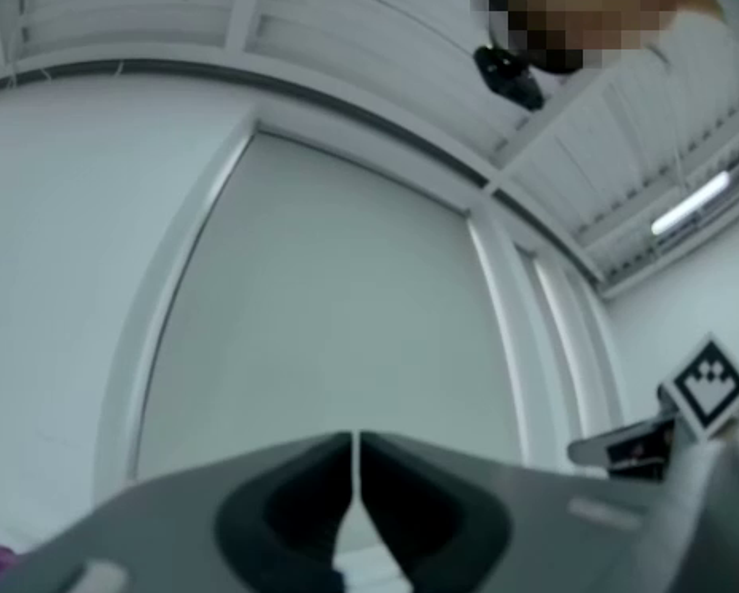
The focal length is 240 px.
- sensor-to-pixel (x=481, y=215) distance (inches): 64.3
- farther from lens, pixel (x=441, y=257) or pixel (x=494, y=420): pixel (x=441, y=257)
- pixel (x=392, y=198) camera range (inches): 52.6
- pixel (x=266, y=314) observed depth (inches): 26.2
- depth offset pixel (x=526, y=439) relative to pixel (x=155, y=306) (inches): 18.8
- true distance pixel (x=392, y=198) to pixel (x=266, y=314) (inches): 39.7
